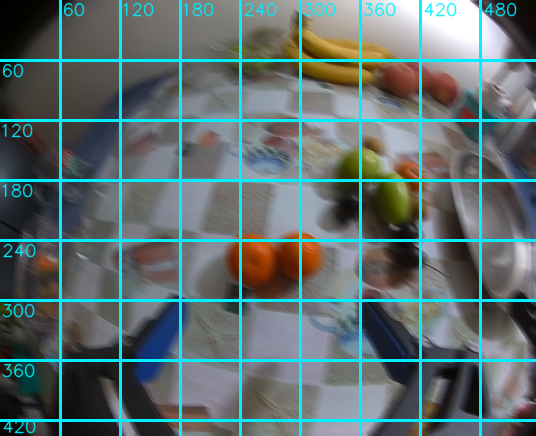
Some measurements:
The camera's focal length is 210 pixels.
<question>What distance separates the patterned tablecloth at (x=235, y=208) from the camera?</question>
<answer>8.0in, roughly.</answer>
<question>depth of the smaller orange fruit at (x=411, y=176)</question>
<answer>About 6.7in.</answer>
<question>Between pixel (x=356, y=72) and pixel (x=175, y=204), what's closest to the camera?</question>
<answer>Pixel (x=175, y=204) is in front.</answer>
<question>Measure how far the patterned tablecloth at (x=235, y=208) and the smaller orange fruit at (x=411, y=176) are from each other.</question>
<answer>The distance is about 7.4in.</answer>
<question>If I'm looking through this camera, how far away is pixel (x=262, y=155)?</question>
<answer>Looks like 8.8in.</answer>
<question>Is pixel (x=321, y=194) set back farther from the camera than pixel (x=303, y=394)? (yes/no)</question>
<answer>Yes</answer>
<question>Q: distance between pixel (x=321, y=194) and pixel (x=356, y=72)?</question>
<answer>Roughly 10.2in.</answer>
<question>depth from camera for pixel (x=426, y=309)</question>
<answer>Close to 5.8in.</answer>
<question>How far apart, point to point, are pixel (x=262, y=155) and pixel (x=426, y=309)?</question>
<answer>9.5in</answer>
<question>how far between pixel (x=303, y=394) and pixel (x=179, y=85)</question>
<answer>Somewhere around 21.8in.</answer>
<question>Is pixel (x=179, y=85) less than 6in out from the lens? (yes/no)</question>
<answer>No</answer>
